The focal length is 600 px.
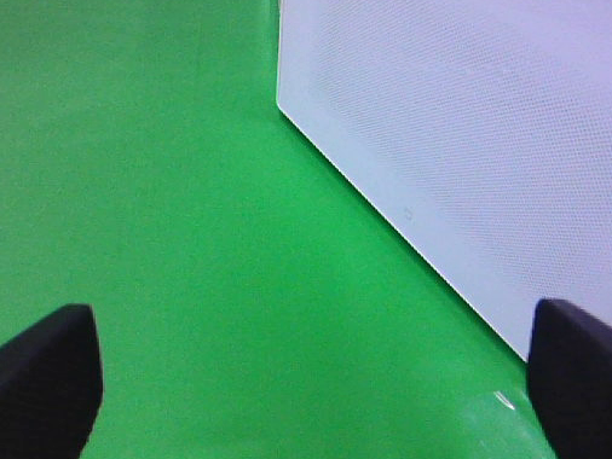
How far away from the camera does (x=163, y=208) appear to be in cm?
45.2

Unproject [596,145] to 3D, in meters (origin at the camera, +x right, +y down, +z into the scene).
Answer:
(0.136, -0.039, 0.278)

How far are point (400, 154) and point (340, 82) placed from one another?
72mm

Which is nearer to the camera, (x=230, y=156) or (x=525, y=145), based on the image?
(x=525, y=145)

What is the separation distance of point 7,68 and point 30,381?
53.3cm

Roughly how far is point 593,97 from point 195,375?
268 mm

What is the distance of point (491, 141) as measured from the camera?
12.98 inches

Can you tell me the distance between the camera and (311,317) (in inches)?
15.77

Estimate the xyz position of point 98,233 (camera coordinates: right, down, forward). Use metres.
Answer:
(-0.149, 0.003, 0.434)

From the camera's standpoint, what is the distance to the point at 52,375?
4.04 inches

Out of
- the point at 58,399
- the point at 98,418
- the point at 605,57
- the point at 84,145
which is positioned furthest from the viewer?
the point at 84,145

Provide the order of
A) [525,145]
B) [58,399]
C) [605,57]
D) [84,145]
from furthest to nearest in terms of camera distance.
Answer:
1. [84,145]
2. [525,145]
3. [605,57]
4. [58,399]

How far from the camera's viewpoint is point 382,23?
14.23 inches

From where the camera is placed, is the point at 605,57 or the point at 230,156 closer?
the point at 605,57

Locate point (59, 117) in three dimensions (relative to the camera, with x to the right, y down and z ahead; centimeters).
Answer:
(-20.9, -9.5, 50.9)

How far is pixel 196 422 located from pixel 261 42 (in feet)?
1.257

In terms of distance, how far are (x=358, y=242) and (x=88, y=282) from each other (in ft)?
0.620

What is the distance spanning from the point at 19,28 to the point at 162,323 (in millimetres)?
374

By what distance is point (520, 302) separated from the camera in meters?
0.367

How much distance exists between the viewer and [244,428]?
354 millimetres

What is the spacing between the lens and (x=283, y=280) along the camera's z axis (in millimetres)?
417

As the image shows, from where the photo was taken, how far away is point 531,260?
0.344 metres
